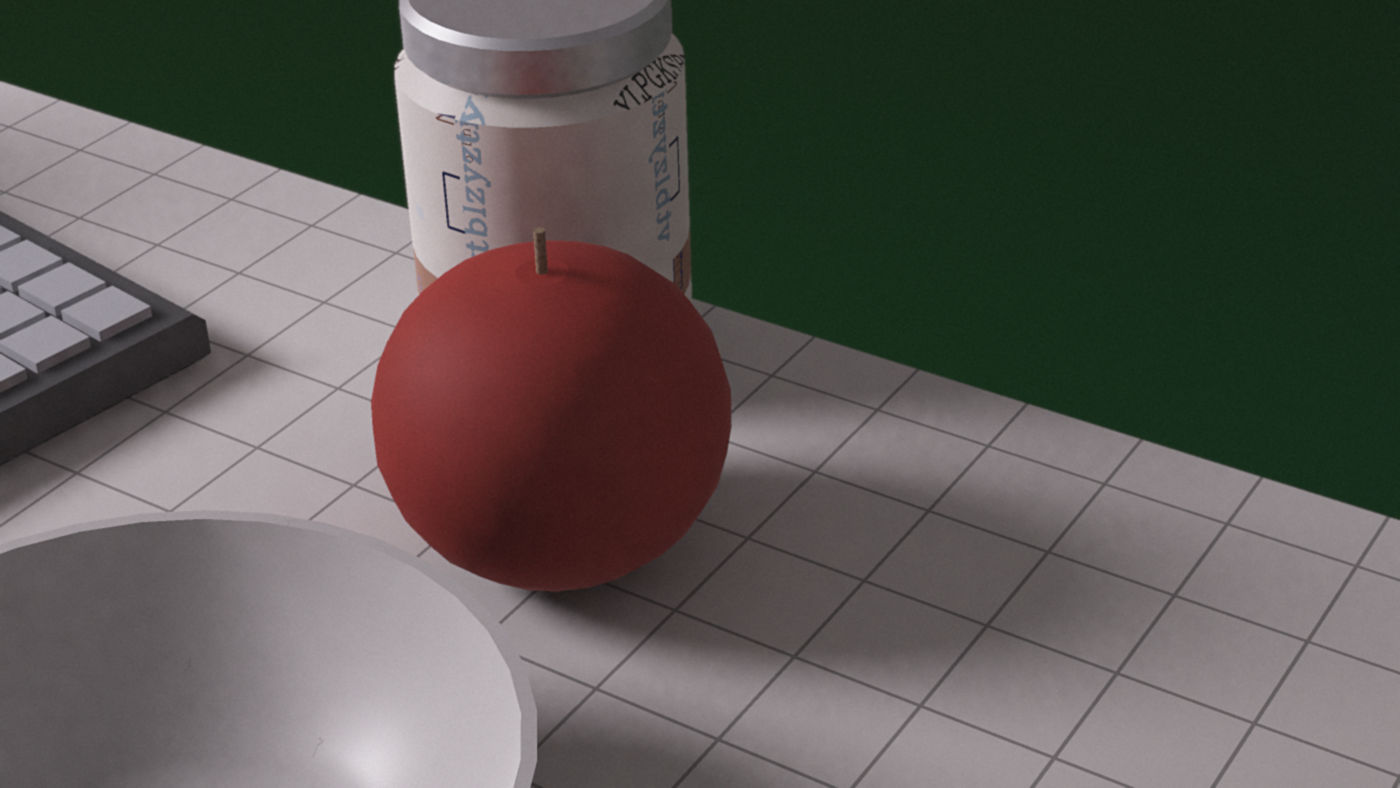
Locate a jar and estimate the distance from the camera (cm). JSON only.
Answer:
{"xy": [544, 129], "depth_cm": 53.7}

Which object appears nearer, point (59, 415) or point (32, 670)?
point (32, 670)

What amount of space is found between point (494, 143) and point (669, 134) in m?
0.045

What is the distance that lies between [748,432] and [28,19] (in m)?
2.707

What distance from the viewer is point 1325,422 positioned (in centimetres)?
222.4

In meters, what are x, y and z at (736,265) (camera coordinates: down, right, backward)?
(-0.138, 0.039, -2.497)

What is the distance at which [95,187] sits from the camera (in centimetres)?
68.6

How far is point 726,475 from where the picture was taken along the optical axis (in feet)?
1.827

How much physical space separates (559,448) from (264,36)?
2.635m

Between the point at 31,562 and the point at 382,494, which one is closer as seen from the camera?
the point at 31,562

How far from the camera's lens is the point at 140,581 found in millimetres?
478

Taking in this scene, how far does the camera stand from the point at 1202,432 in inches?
87.20

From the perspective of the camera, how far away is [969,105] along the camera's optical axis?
279.9 cm

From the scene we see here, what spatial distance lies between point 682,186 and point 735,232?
6.516 ft

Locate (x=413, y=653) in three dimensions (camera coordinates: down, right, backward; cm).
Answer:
(5.2, -5.7, -46.1)

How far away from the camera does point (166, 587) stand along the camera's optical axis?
478 mm

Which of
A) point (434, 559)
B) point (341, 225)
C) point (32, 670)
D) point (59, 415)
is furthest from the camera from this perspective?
point (341, 225)

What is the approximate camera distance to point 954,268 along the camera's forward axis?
2.480 metres
